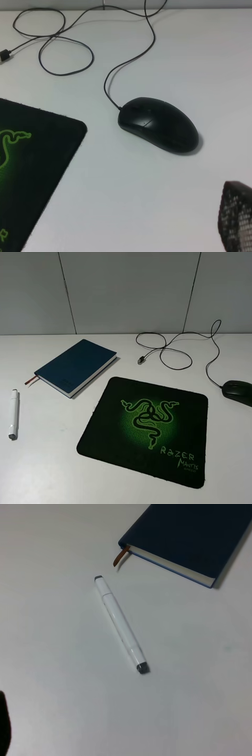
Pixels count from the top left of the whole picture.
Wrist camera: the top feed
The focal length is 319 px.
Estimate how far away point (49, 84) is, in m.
0.526
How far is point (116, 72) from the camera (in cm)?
52.8
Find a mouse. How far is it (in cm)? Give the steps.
Location: (159, 124)
Edge pixels: (123, 105), (198, 143)
Size in pixels = √((198 - 123)² + (143 - 105)²) = 84 px
Real size ≈ 11.2 cm
Distance = focal length × real size / size in pixels = 319 × 11.2 / 84 = 42.5 cm
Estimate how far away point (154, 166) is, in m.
0.414
